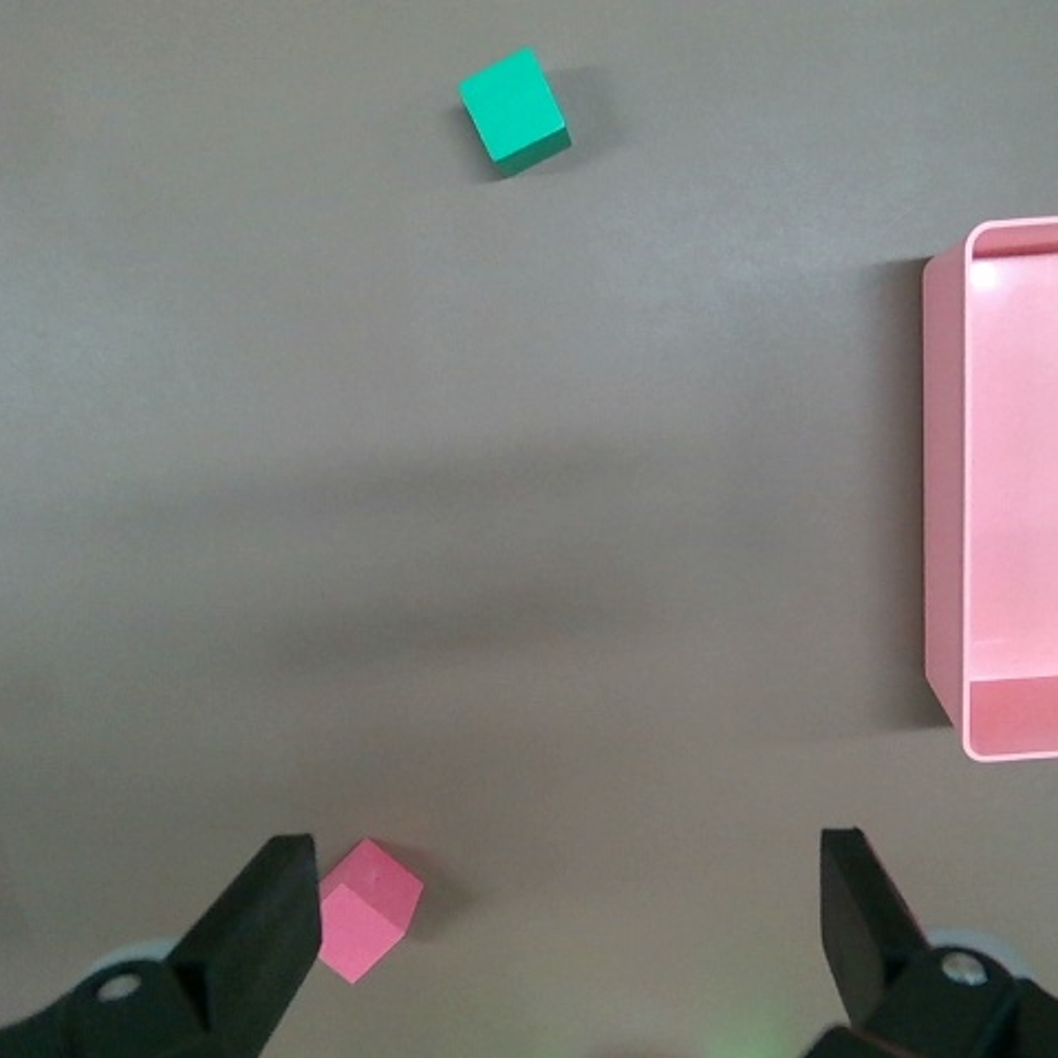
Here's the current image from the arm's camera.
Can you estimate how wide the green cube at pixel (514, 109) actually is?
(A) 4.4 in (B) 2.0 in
B

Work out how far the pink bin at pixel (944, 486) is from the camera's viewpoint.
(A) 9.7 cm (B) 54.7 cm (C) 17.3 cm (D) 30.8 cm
B

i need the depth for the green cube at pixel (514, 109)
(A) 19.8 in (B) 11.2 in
A

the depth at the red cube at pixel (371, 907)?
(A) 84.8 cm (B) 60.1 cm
B

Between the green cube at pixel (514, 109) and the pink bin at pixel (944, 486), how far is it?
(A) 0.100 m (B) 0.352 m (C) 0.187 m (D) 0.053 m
B

